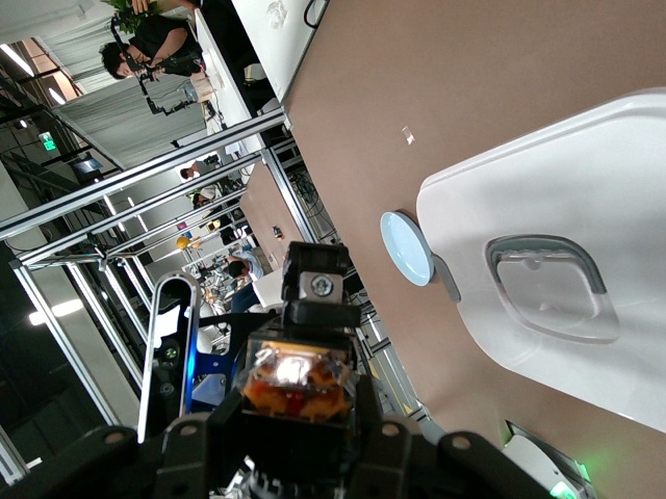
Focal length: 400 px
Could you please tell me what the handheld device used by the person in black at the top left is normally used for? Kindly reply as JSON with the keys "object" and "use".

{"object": "camera rig", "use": "filming or taking pictures"}

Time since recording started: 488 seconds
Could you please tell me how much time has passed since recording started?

488 seconds have passed since recording started.

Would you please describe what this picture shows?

A sideways view from a robot's wrist or gripper shows a brown tabletop with a large white plastic item and a pale blue round object, with metal framing and people in a workshop-like room behind.

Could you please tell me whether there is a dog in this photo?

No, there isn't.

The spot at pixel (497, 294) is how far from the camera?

Roughly 15.9 in

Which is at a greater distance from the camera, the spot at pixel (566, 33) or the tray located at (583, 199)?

The spot at pixel (566, 33)

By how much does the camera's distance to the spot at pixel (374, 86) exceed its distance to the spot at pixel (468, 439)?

Roughly 24.7 in

